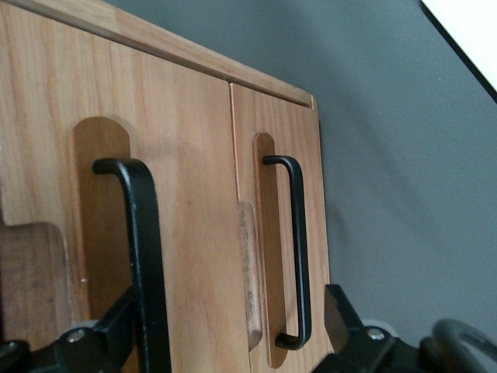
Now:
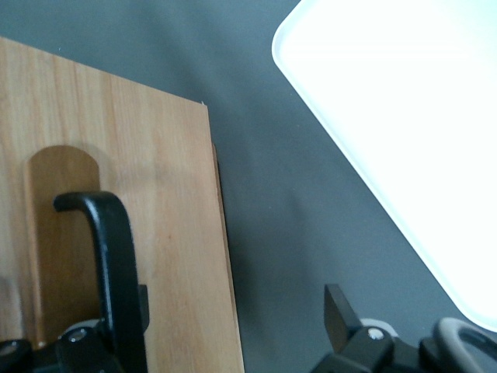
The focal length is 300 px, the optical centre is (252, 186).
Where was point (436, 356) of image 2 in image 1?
on the gripper
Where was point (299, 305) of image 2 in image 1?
[419, 286]
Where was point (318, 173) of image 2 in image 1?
[465, 135]
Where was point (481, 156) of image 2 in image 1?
out of view
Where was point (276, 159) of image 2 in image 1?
[405, 117]
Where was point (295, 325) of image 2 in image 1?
[411, 308]
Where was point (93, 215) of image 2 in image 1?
moved
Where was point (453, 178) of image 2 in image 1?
out of view
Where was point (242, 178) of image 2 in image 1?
[355, 138]
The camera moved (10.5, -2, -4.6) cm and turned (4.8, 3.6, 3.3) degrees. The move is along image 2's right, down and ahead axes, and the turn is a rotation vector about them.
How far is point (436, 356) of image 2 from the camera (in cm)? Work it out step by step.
Same point in image 1: it moves with the camera, so can't triangulate
Depth by eye ~ 8.5 cm
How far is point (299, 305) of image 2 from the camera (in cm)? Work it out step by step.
Same point in image 1: (419, 286)
Lens distortion: small
With the camera's turn undone = (419, 286) rotated by (-4.8, -3.6, -3.3) degrees = (406, 302)
Shift in x = 406 - 299 = 107 px
Pixels from centre = 406 - 252 = 154 px
Depth = (focal length * move right - pixels from centre * move ahead) / shift = (300 * 10.5 - 154 * (-4.6)) / 107 = (3150 - (-708.4)) / 107 = 3858.4 / 107 = 36.1 cm
